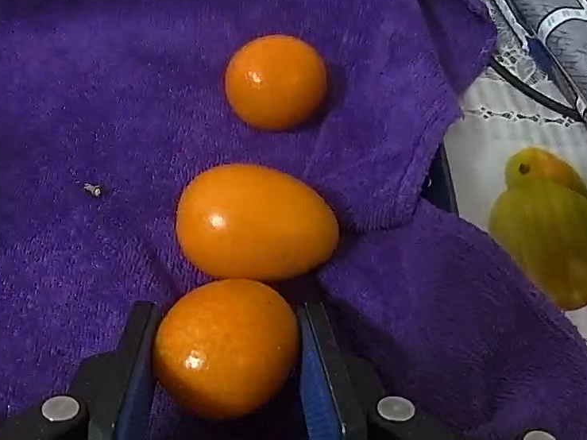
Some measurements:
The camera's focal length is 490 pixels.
How wide do my fingers need to spread to hold the kumquat near [225, 352] (centimeters)? Tell me briefly. About 3.3 cm.
The kumquat near [225, 352] from the grey checked cloth near [583, 39], distance (centimeters)? Answer in a sentence. I get 16.9 cm.
Which has more distance from the camera: the grey checked cloth near [583, 39] or the kumquat near [225, 352]? Answer in a sentence. The grey checked cloth is further.
